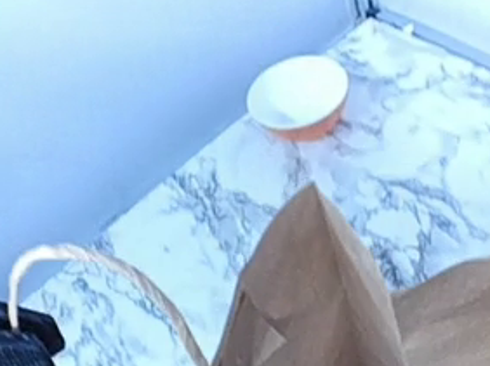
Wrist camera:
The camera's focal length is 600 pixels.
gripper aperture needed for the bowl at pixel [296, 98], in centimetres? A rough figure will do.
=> 11 cm
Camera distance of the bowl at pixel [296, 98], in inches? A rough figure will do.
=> 28 in
